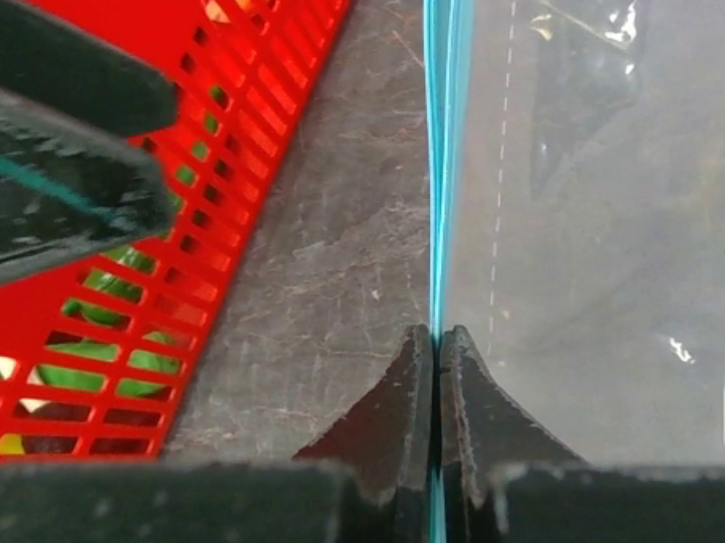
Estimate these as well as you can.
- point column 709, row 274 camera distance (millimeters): 297
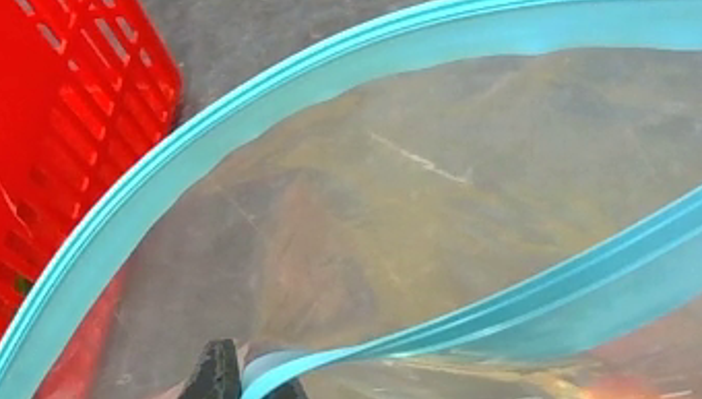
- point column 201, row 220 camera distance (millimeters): 477
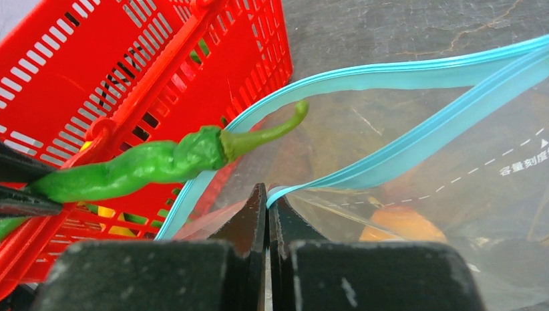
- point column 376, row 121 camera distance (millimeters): 422
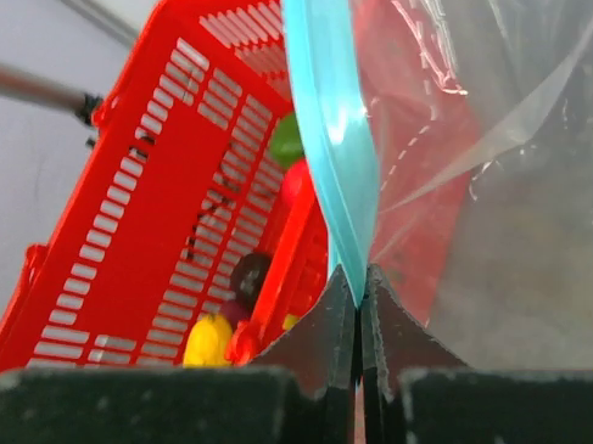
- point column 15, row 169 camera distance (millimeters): 845
